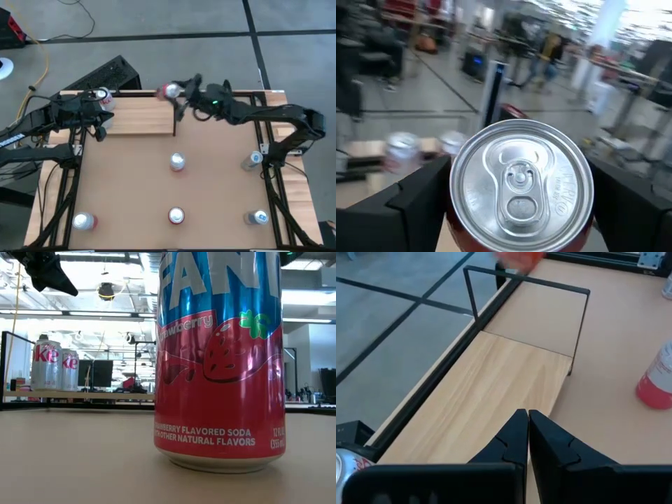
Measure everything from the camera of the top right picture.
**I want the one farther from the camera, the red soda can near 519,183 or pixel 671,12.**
Pixel 671,12

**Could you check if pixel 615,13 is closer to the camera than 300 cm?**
No

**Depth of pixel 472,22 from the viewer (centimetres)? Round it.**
469 cm

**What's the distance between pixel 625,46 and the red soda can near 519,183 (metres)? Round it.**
5.03 m

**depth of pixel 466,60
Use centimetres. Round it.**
462 cm

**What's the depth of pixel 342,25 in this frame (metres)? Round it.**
0.26 m

